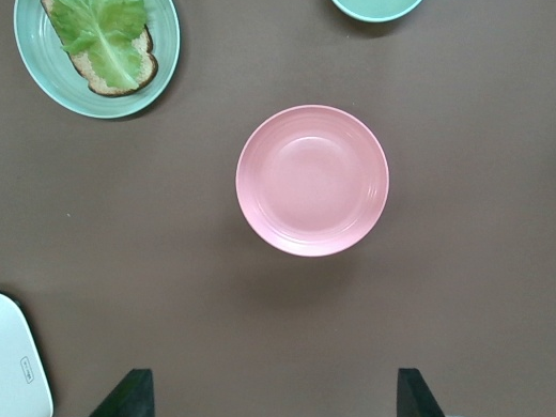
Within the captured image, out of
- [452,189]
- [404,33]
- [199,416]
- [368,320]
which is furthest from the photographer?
[199,416]

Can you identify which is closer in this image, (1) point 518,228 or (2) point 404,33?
(2) point 404,33

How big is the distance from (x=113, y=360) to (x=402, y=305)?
0.44m

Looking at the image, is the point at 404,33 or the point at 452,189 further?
the point at 452,189

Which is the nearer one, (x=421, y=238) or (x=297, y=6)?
(x=297, y=6)

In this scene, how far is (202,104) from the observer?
0.55 metres

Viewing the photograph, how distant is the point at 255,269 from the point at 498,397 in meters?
0.42

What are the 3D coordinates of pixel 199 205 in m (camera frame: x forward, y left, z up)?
(0.577, 0.107, 0.003)

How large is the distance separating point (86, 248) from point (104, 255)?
0.087 ft

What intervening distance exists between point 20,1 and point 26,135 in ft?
0.53

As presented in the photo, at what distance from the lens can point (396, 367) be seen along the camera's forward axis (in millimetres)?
603

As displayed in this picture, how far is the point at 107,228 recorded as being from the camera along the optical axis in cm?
59.0

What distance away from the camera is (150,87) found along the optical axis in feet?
1.77

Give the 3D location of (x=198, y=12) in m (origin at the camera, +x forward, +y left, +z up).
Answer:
(0.529, 0.099, 0.245)

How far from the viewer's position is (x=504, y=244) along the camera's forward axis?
21.99 inches

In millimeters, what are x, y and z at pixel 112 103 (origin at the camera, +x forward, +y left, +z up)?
(546, 211, 134)

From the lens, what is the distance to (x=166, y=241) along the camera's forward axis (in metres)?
0.59

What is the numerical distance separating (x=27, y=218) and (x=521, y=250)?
69.3 cm

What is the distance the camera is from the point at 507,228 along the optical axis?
55.4 centimetres

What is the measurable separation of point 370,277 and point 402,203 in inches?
4.48

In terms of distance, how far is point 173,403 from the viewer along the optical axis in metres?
0.64

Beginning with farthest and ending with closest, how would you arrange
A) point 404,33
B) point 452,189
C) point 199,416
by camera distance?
1. point 199,416
2. point 452,189
3. point 404,33

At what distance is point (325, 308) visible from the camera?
0.59 metres
